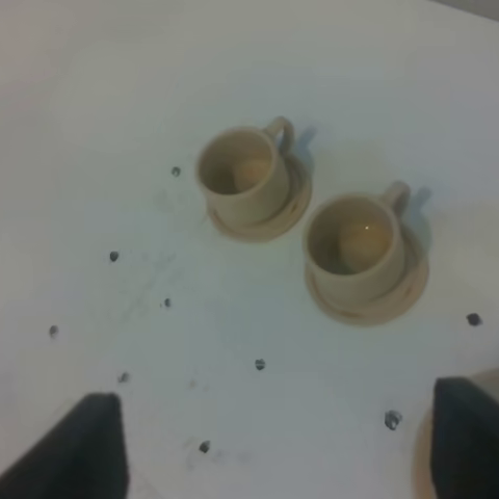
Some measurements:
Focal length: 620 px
| finger-to-handle at <282, 124> gap (centimeters) | 31.4 |
